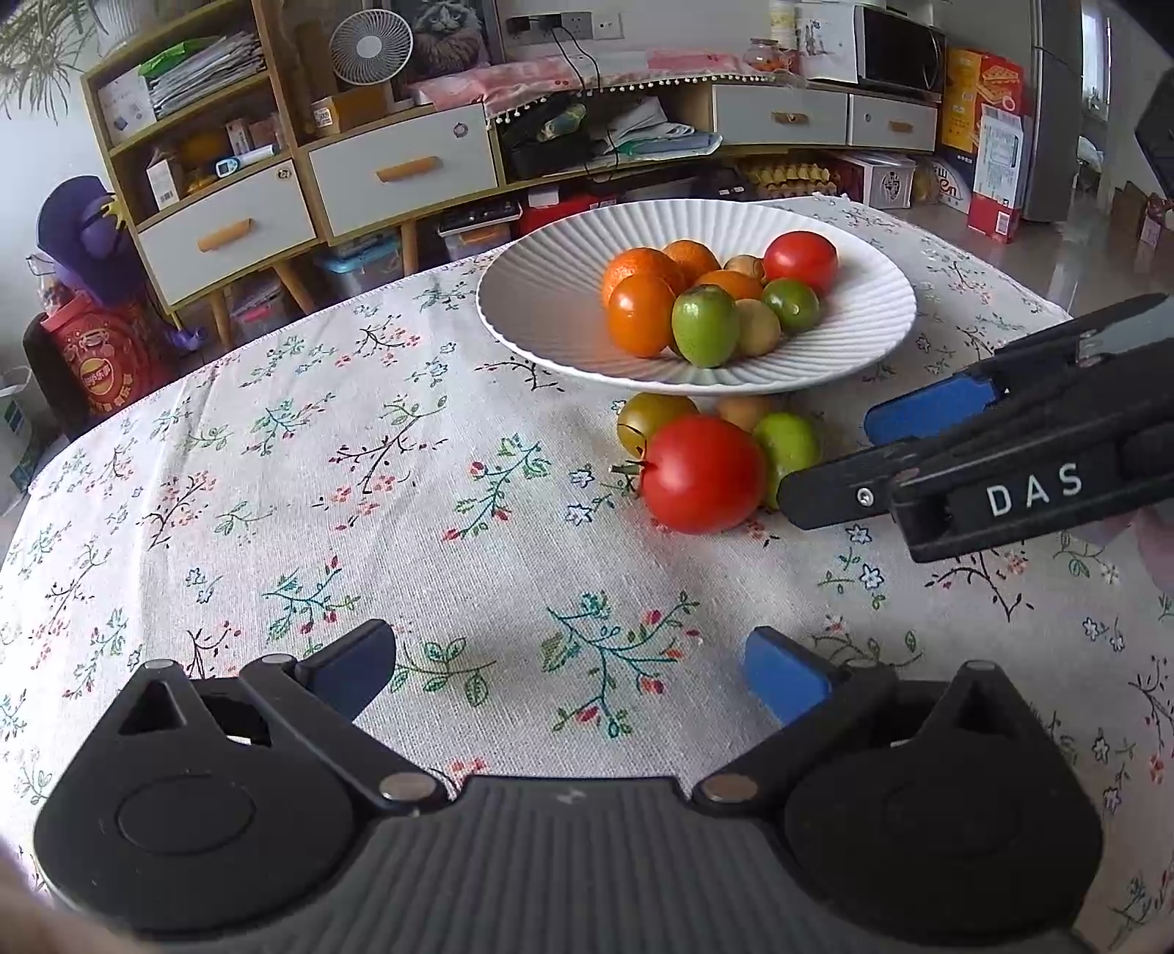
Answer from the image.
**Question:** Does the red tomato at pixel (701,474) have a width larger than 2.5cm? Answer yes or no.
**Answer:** yes

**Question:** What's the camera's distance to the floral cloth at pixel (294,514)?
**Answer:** 21.0cm

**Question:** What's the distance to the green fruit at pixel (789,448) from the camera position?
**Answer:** 17.2cm

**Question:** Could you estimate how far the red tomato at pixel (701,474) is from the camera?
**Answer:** 16.5cm

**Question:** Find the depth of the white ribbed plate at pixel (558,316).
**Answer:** 25.1cm

